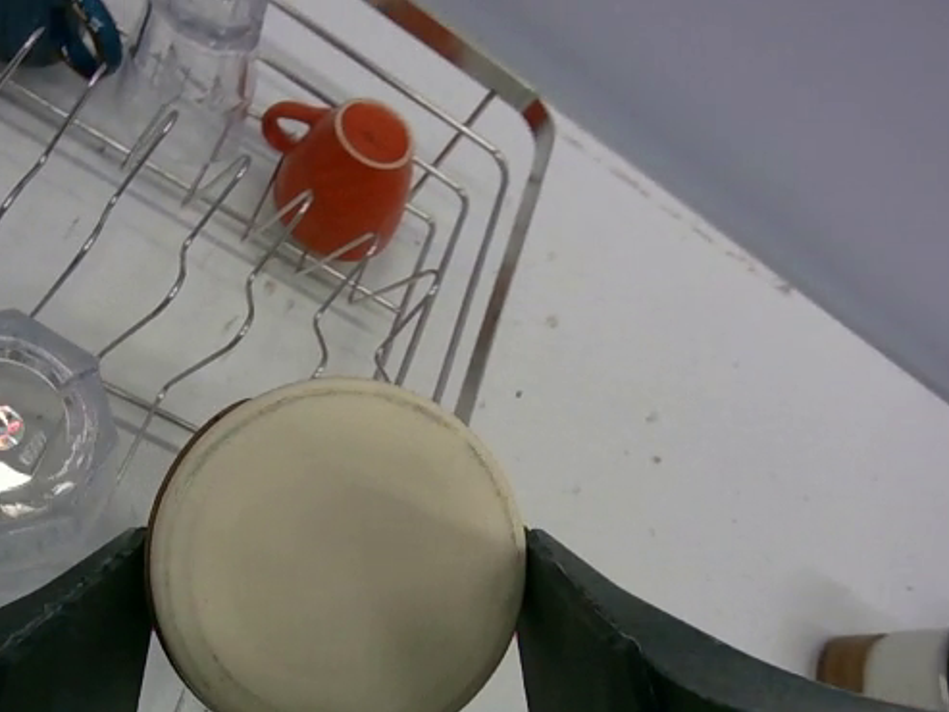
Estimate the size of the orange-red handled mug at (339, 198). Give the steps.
Real size ≈ 6.9 cm
Edge pixels: (337, 107), (342, 261)
Apparent size = sqrt((342 - 337)^2 + (261 - 107)^2) = 154 px
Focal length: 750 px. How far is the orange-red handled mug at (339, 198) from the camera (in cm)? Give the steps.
Depth = focal length * real size / apparent size = 750 * 6.9 / 154 = 33.6 cm
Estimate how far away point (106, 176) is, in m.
0.364
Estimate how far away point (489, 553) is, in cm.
12.8
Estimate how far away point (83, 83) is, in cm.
36.7
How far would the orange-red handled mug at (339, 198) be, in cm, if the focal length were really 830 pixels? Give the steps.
Depth = focal length * real size / apparent size = 830 * 6.9 / 154 = 37.2 cm
